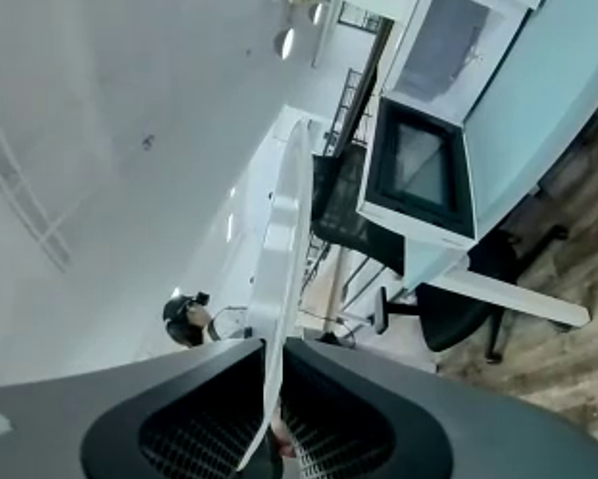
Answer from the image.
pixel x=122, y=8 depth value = 82.2 in.
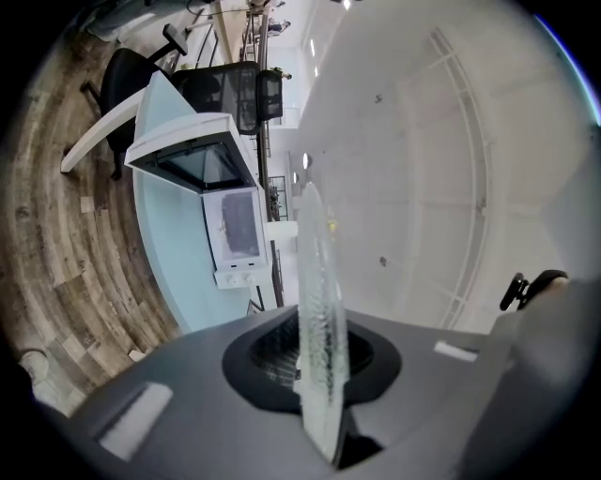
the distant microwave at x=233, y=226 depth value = 21.5 in.
